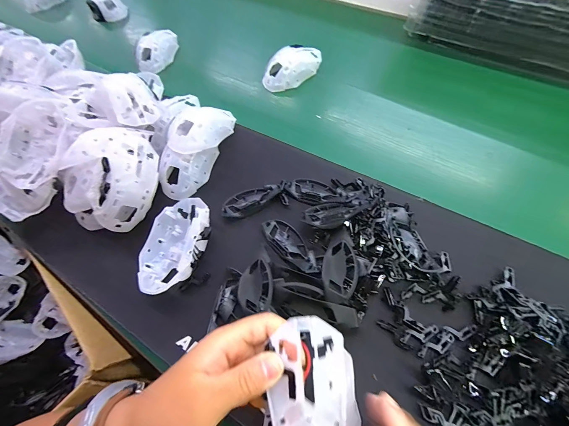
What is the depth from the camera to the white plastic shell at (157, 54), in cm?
51.7
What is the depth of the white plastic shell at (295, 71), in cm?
45.4
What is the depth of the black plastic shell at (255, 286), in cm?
28.4
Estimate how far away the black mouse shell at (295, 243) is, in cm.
30.3
